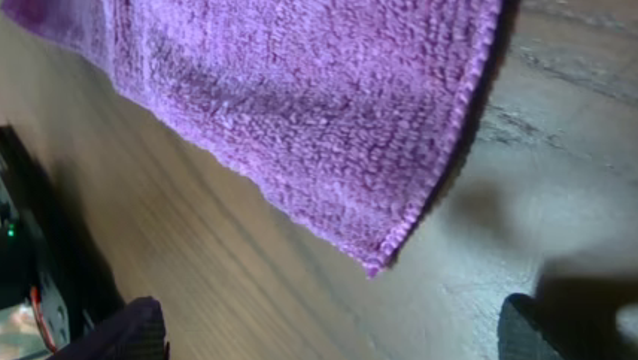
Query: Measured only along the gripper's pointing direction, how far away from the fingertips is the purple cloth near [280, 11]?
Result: around 0.063 metres
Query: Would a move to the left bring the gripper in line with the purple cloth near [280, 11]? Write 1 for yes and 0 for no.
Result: 1
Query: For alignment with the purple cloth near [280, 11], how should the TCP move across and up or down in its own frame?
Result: left by 0.012 metres, up by 0.052 metres
